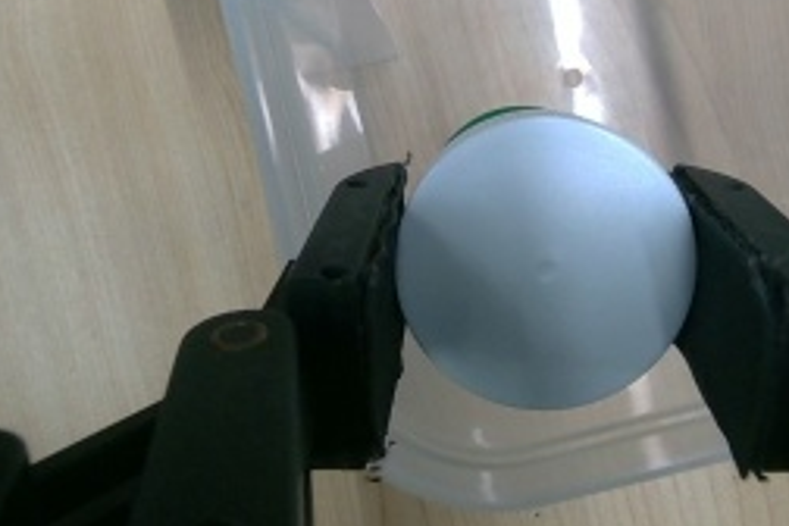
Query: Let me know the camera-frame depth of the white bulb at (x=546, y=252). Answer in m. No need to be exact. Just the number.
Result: 0.09
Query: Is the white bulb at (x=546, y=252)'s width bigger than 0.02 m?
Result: yes
